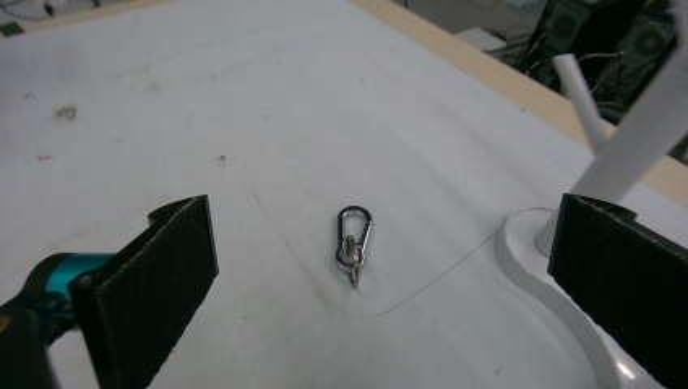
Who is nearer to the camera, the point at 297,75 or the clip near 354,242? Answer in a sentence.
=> The nearer one is the clip near 354,242.
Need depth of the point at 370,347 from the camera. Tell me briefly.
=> Depth: 0.181 meters.
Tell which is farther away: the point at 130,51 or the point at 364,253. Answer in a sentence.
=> It's the point at 130,51.
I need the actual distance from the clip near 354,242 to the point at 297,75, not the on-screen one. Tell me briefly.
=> Just about 0.198 meters.
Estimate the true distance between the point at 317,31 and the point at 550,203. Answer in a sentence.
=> The distance is about 0.301 meters.
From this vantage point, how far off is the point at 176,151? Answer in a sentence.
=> It's about 0.274 meters away.
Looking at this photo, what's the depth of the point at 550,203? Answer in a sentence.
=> Its depth is about 0.236 meters.
